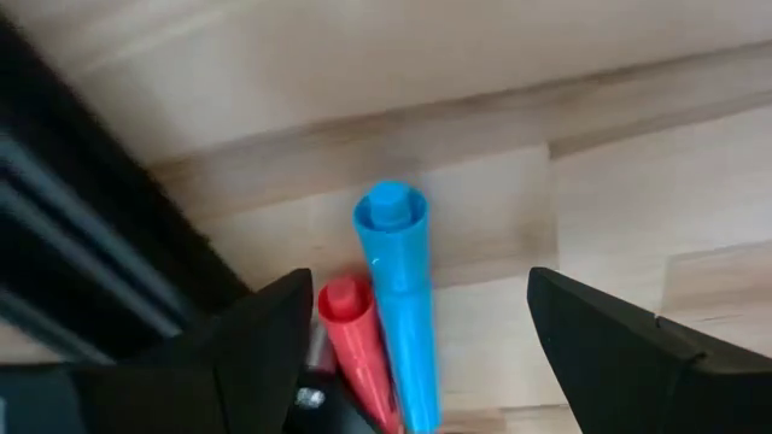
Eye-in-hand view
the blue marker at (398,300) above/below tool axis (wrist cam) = 0.2 centimeters down
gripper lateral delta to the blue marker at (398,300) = 0.8 centimeters to the left
